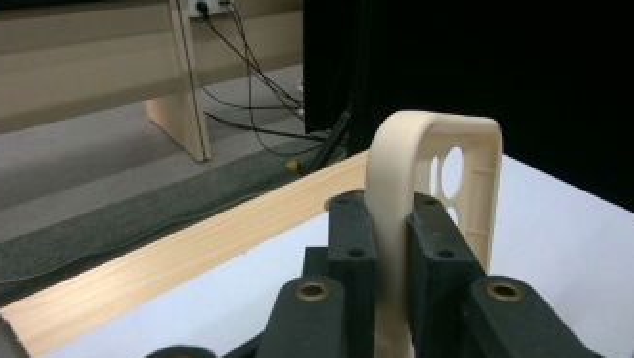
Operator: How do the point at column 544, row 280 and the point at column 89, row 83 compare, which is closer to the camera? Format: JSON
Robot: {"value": "point at column 544, row 280"}
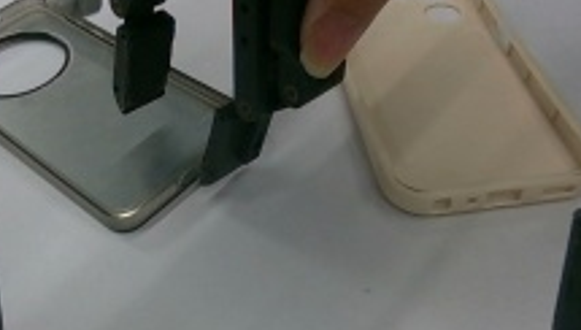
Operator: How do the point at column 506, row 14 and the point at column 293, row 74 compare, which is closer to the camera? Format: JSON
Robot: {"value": "point at column 293, row 74"}
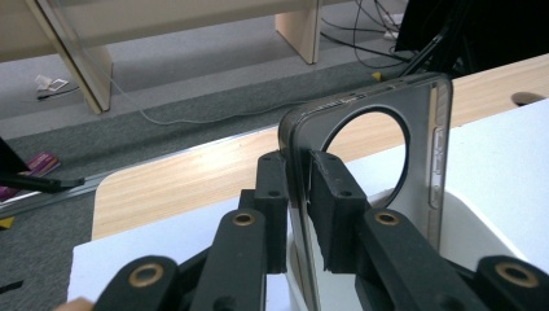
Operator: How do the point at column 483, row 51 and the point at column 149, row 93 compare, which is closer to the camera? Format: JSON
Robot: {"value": "point at column 483, row 51"}
